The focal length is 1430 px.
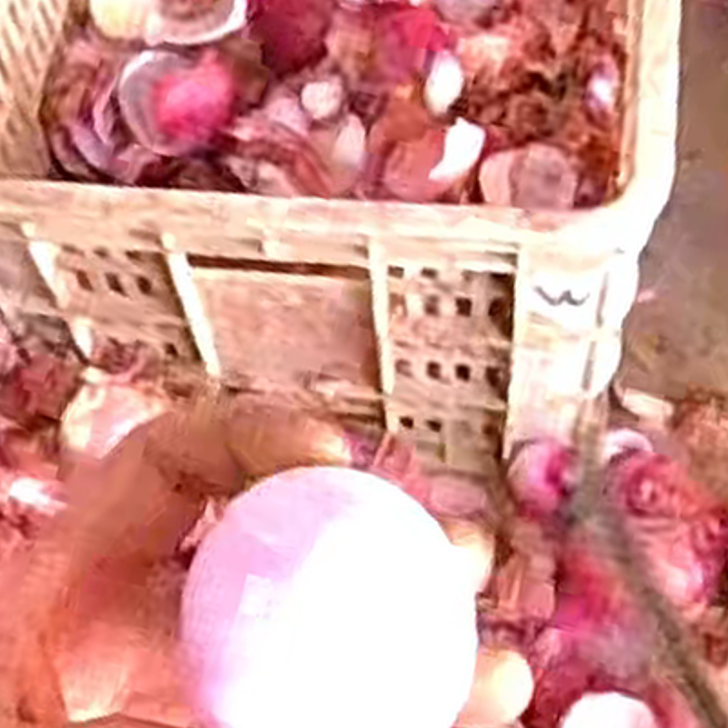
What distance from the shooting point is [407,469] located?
858 millimetres

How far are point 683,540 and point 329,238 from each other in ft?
1.039

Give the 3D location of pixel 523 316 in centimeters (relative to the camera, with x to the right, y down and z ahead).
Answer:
(7.9, -2.4, 71.1)

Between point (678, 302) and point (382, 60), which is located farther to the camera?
point (678, 302)

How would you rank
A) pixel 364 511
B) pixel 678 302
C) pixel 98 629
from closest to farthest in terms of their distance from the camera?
pixel 364 511 < pixel 98 629 < pixel 678 302

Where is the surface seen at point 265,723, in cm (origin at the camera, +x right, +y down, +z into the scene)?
(-1.7, 6.1, 25.4)

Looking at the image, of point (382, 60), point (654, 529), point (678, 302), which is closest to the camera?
point (382, 60)

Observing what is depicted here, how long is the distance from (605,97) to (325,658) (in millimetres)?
522

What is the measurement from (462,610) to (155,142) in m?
0.565

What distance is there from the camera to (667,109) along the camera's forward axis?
642mm

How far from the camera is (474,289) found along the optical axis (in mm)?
703

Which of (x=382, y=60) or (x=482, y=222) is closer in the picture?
(x=482, y=222)

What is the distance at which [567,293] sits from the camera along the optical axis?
696 millimetres

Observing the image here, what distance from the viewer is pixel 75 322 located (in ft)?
2.544

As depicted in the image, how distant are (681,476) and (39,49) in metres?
0.452

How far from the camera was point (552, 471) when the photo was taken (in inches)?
33.65

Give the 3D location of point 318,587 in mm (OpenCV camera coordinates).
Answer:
(-8, 39, 258)

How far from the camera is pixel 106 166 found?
0.835 metres

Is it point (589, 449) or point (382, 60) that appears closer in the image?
point (382, 60)

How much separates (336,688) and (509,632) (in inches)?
22.91

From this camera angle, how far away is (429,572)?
269mm

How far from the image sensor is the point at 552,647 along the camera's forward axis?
2.711ft

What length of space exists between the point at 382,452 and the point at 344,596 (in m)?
0.587
